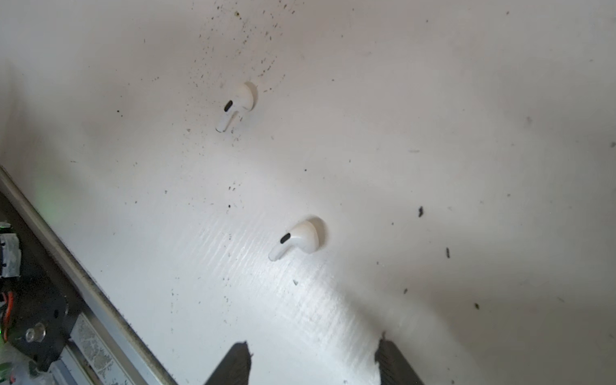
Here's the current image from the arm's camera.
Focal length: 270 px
### Is pixel <305, 65> set back farther from the camera than pixel <438, 90>?
yes

### Find the real distance, not the image one, between pixel <305, 65> and pixel <96, 115>. Measure in inches.
approx. 7.5 in

### Depth of pixel <432, 77> from the viewer (inches)?
approx. 5.4 in

### distance from camera to pixel <507, 12> (inches)?
approx. 5.1 in

### I want to know how far pixel <96, 115> is from the camera. Measure in inches.
approx. 9.3 in

### Is pixel <541, 216> or is pixel <65, 31> the farther one from the camera?
pixel <65, 31>

### Compute the norm of the vector from pixel <432, 77> to pixel <438, 90>. Measure in inches.
approx. 0.3 in

